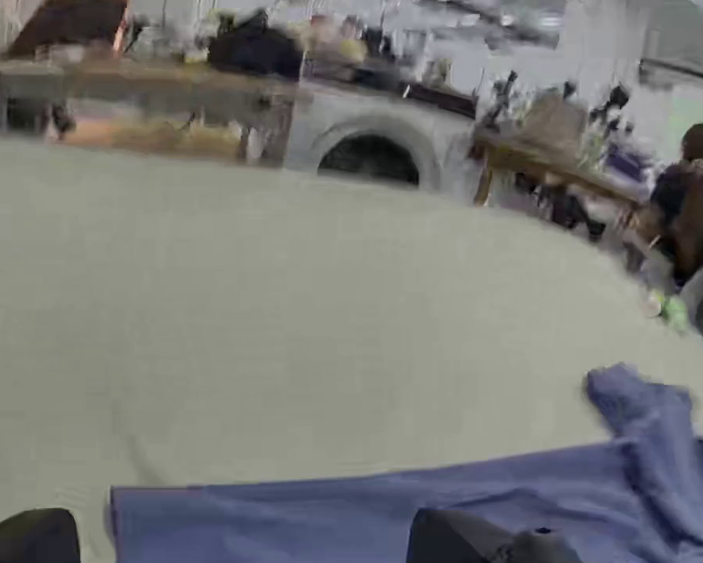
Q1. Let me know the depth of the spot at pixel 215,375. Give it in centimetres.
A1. 32.1 cm

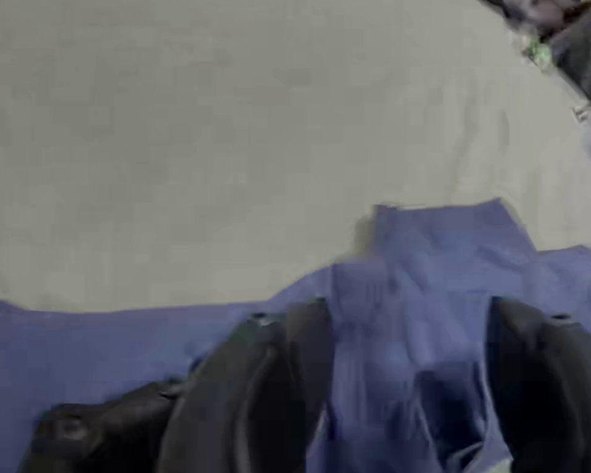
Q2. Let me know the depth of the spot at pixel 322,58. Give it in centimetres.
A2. 33.1 cm

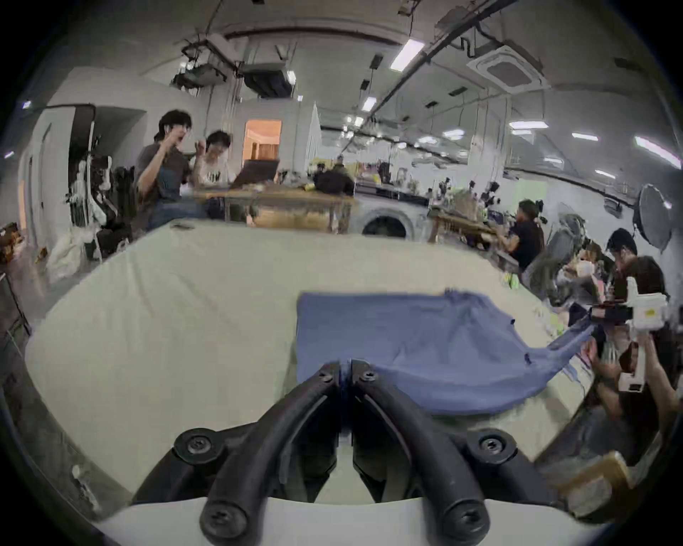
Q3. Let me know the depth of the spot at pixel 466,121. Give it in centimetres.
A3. 487.0 cm

